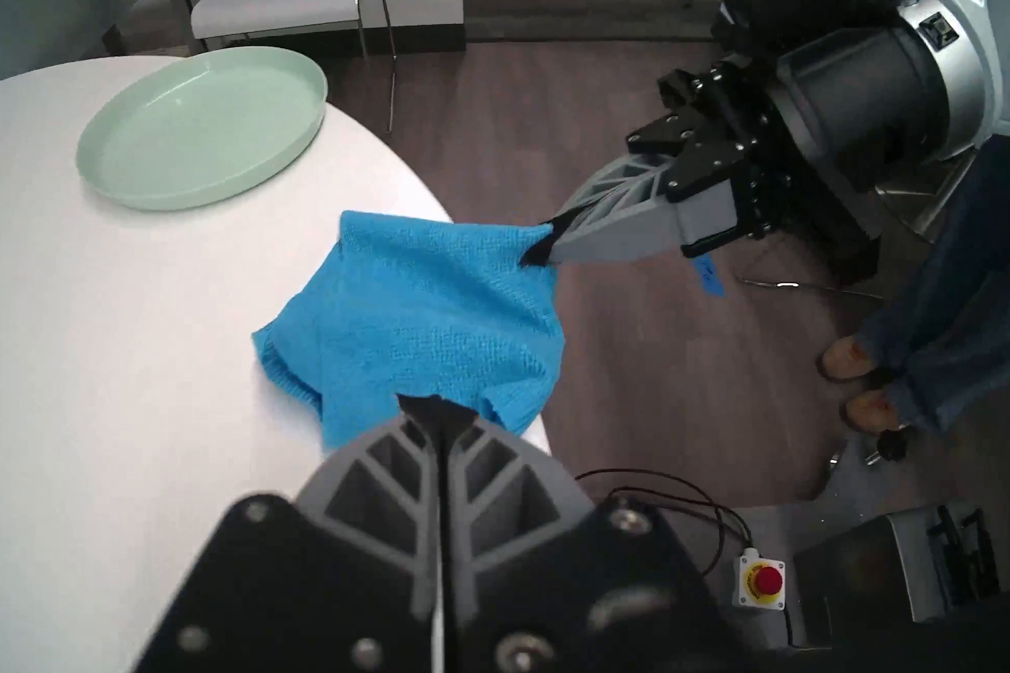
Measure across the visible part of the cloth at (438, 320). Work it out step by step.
Physical size ≈ 14.1 cm
Edges: (252, 337), (555, 311)
Size in pixels = √((555 − 252)² + (337 − 311)²) = 304 px
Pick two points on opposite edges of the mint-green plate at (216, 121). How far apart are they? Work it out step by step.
Physical size ≈ 18.3 cm
Edges: (81, 174), (327, 82)
Size in pixels = √((327 − 81)² + (174 − 82)²) = 263 px
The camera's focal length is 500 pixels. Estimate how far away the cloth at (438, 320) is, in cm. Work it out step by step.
Depth = focal length × physical size / size in pixels = 500 × 14.1 / 304 = 23.2 cm
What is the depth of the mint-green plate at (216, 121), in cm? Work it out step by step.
Depth = focal length × physical size / size in pixels = 500 × 18.3 / 263 = 34.8 cm
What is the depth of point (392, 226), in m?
0.242
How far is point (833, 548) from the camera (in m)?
0.611
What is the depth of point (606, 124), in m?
1.602
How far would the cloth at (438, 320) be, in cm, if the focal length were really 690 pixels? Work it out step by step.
Depth = focal length × physical size / size in pixels = 690 × 14.1 / 304 = 32.0 cm
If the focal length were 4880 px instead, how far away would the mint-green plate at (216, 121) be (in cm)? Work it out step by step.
Depth = focal length × physical size / size in pixels = 4880 × 18.3 / 263 = 339.6 cm
